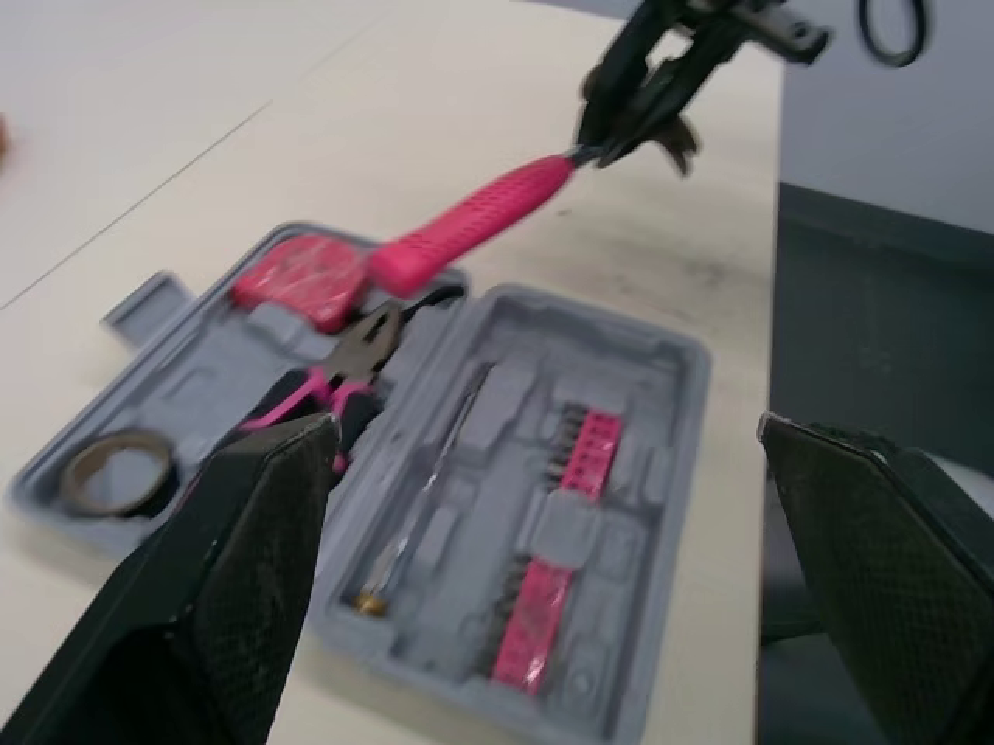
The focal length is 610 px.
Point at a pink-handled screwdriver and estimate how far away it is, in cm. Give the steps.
Location: (406, 263)
Endpoints: (472, 195), (498, 234)
Size in the image = √((498 − 472)² + (234 − 195)²) = 47 px
Physical size ≈ 1.9 cm
Distance = focal length × physical size / size in the image = 610 × 1.9 / 47 = 24.7 cm
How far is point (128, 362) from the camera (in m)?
0.293
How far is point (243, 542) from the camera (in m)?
0.064
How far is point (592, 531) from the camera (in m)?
0.238
